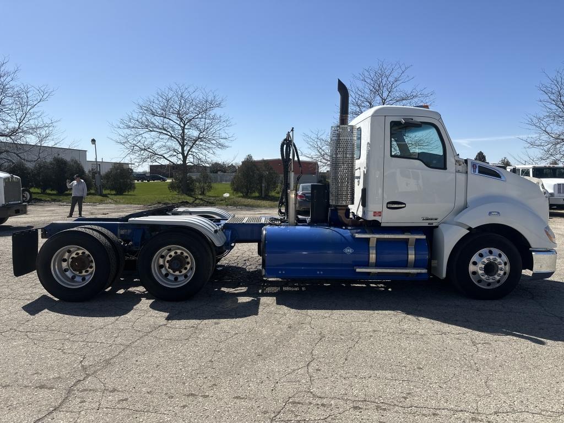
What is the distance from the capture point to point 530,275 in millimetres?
7164

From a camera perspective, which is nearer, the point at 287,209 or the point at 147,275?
the point at 147,275

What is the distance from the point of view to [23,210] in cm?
1341

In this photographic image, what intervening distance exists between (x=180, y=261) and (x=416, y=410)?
3741mm

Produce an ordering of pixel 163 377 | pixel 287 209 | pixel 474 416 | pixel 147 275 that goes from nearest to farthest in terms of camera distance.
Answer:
1. pixel 474 416
2. pixel 163 377
3. pixel 147 275
4. pixel 287 209

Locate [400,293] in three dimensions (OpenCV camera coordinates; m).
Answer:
(1.86, 1.28, 6.01)

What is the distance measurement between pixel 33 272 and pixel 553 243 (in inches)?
352

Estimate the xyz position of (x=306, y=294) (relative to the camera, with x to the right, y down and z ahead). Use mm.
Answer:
(376, 1280, 5875)

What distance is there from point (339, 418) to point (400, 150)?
3987 mm

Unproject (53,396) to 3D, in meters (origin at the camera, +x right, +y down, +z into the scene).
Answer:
(-1.85, 1.50, 3.11)

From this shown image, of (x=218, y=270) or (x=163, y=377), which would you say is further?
(x=218, y=270)

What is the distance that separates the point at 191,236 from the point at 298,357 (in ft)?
8.39

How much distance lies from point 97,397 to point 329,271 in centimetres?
339

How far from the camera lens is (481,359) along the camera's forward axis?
378cm

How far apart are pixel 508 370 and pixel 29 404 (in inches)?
162

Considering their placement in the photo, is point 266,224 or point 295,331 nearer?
point 295,331

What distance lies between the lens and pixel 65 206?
890 inches

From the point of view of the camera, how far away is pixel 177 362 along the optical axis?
369cm

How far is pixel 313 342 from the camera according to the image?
13.7 feet

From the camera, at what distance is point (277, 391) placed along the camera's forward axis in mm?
3211

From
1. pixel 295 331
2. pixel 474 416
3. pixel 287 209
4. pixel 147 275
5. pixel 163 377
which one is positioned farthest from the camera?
pixel 287 209

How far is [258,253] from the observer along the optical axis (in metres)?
6.85

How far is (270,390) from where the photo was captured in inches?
127
